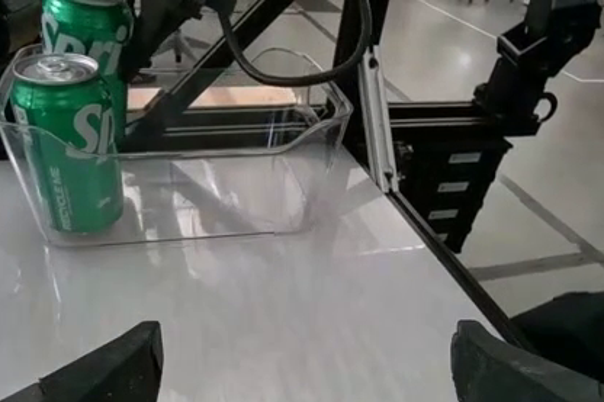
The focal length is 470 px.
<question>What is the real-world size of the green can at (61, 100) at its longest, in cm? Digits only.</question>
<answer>12</answer>
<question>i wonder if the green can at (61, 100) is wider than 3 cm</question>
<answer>yep</answer>
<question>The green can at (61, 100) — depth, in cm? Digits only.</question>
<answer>29</answer>
